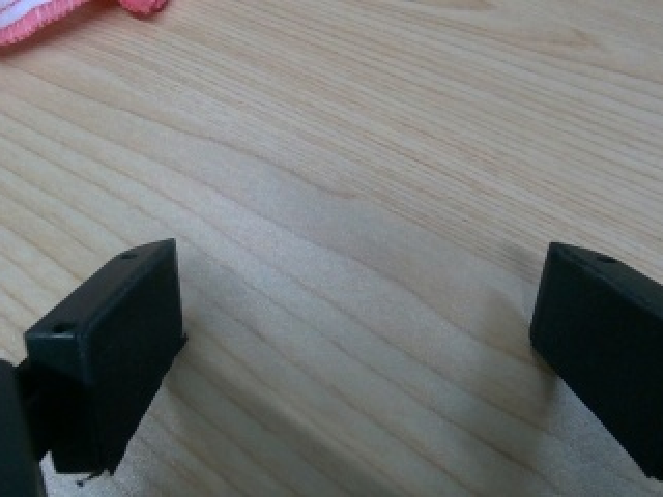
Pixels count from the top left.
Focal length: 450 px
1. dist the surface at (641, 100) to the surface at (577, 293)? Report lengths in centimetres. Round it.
About 10 cm, straight-line.
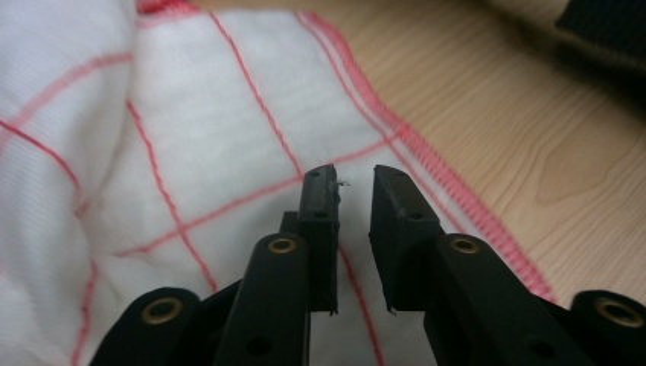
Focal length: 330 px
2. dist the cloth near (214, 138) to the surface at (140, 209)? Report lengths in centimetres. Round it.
About 4 cm, straight-line.
